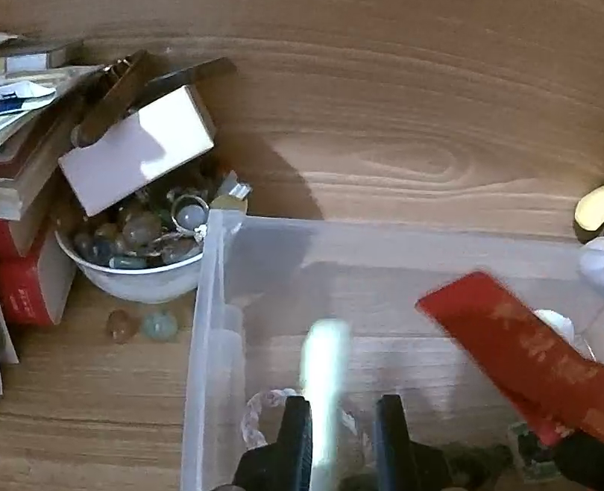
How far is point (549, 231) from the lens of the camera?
0.36 metres

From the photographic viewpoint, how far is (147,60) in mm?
214

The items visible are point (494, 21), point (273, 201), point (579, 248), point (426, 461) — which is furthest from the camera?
point (273, 201)

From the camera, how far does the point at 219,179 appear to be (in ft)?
0.84

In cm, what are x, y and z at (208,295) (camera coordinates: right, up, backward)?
(-3.4, -1.8, -16.4)

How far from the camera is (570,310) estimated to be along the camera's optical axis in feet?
0.86

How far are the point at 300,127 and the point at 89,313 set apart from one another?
17.3 centimetres

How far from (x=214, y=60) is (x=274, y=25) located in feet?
0.13

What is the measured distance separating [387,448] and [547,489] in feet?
0.53

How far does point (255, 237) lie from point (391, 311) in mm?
91

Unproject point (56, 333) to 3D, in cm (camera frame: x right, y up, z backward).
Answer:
(-14.2, -4.6, -23.3)

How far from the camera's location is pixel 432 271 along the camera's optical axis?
22.9cm

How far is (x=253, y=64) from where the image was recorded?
25.8 cm

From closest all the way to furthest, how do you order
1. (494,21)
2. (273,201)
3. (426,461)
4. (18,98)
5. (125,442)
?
(426,461) < (18,98) < (125,442) < (494,21) < (273,201)

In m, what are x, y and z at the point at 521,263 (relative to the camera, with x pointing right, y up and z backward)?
(0.120, -0.008, -0.230)

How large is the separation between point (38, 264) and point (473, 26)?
28.2 centimetres

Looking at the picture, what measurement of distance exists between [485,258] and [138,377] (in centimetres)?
19.1

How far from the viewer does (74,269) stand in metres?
0.25

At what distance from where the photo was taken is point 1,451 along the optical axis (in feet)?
0.56

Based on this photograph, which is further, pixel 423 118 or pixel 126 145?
pixel 423 118

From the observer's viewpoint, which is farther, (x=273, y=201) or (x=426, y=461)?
(x=273, y=201)

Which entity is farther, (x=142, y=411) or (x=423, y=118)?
(x=423, y=118)

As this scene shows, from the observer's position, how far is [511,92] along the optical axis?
0.928ft
